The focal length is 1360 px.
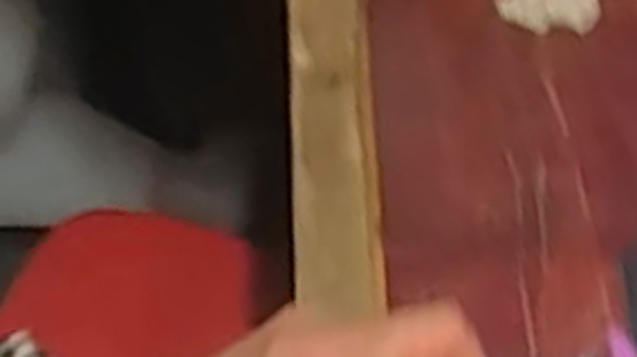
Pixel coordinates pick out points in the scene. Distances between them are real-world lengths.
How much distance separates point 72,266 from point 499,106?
2.003ft

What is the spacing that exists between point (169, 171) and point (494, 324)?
85.2 cm

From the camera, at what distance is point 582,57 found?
1.870 feet

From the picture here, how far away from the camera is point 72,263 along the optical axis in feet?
3.594

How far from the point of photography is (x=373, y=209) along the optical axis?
508mm

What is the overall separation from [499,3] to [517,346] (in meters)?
0.159

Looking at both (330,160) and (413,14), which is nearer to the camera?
(330,160)

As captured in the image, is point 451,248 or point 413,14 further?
point 413,14

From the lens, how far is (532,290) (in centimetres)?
51.3

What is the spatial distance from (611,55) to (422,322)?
201 mm

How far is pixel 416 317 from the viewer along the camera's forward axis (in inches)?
16.43

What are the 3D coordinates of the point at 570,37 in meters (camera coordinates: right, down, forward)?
(0.107, -0.060, 0.575)

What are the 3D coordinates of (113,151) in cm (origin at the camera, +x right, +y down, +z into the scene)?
(-20.5, -2.7, 135.7)

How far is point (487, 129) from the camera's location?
553mm

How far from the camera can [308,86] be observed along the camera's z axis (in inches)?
21.15

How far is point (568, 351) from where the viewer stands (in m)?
0.497

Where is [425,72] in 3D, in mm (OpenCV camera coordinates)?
(45, -44, 569)

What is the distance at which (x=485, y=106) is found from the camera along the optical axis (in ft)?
1.835

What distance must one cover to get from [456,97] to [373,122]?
0.047 m

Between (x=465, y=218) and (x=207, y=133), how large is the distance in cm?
77.9
